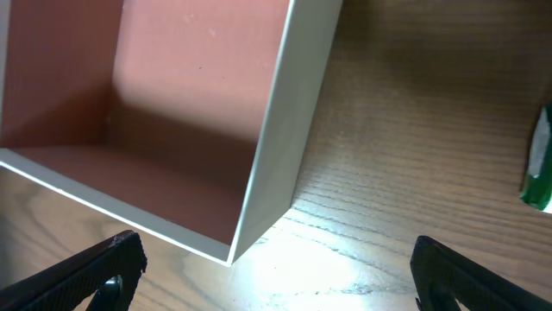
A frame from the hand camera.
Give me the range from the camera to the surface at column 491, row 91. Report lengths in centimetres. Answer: about 16.2 centimetres
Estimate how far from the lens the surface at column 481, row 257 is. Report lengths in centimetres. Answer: about 17.0 centimetres
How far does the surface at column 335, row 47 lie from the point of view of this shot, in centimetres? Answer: about 18.9 centimetres
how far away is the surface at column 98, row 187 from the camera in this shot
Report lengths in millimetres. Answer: about 164 millimetres
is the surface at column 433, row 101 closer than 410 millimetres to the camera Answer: yes
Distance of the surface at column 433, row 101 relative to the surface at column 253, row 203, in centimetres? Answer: about 13.0 centimetres
